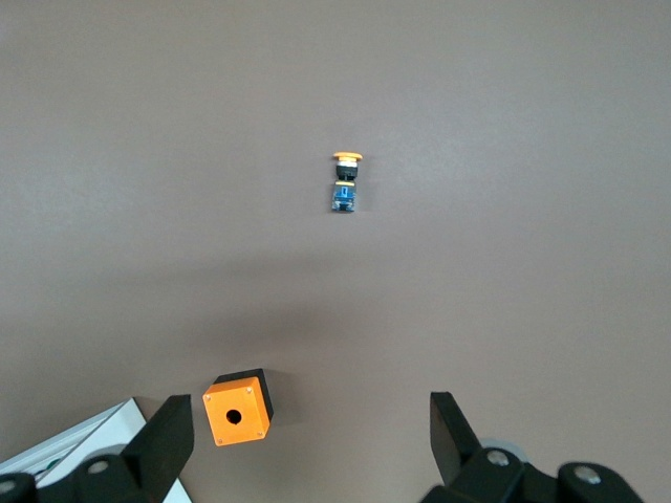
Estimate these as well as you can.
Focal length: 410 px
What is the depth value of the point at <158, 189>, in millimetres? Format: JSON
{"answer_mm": 589}

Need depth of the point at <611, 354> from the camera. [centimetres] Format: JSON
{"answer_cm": 58.7}

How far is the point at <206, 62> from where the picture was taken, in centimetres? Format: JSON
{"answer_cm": 56.1}

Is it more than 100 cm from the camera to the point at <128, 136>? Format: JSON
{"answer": false}

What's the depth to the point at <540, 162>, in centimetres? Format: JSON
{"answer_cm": 55.6}

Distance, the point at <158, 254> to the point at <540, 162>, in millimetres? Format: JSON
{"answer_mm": 562}

